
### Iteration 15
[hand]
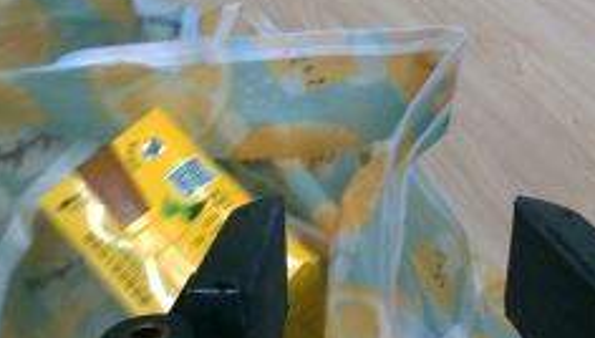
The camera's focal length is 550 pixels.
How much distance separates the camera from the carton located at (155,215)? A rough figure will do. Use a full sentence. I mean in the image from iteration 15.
The depth at the carton located at (155,215) is 137mm.
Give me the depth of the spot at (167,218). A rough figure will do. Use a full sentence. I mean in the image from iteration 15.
The camera is separated from the spot at (167,218) by 137mm.

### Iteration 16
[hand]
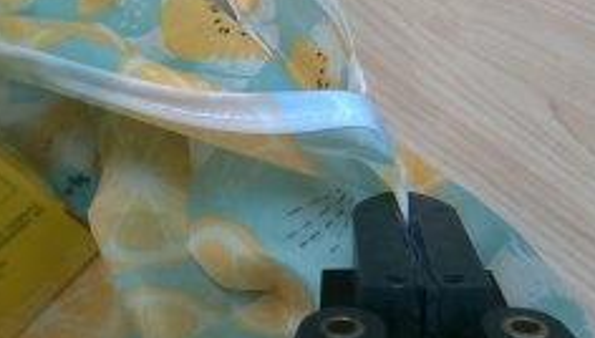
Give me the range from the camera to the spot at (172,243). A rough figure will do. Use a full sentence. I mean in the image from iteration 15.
The spot at (172,243) has a depth from the camera of 134mm.
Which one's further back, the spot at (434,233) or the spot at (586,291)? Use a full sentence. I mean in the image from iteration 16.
Of the spot at (434,233) and the spot at (586,291), the one with the larger depth is the spot at (586,291).
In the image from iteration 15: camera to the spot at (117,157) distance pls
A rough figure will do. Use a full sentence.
Seen from the camera, the spot at (117,157) lies at a depth of 146mm.
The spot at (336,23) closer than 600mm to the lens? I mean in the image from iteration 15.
Yes
